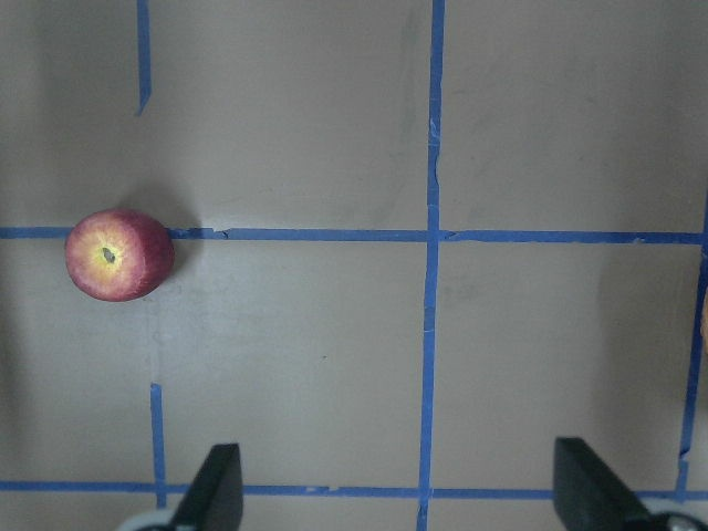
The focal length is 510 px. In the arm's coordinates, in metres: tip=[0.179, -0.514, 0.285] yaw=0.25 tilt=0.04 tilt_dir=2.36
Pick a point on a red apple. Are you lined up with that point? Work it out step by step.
Red apple: pixel (118, 249)
Where the gripper would land: (377, 304)
Error right in the picture ≈ -0.192 m
Error up in the picture ≈ 0.055 m
Picture right, in the arm's axes = (cos(yaw), sin(yaw)) = (cos(0.25), sin(0.25)) = (0.969, 0.247)
Picture up, in the arm's axes = (-sin(yaw), cos(yaw)) = (-0.247, 0.969)
Move = error right * picture right + error up * picture up = -0.192 * (0.969, 0.247) + 0.055 * (-0.247, 0.969) = (-0.200, 0.006) m
New position = tip + move = (0.179, -0.514) + (-0.200, 0.006) = (-0.021, -0.508) m
Length of the move = sqrt((-0.200)^2 + 0.006^2) = 0.200 m
Lined up (within 0.02 m)? 0.200 >= 0.02, so no
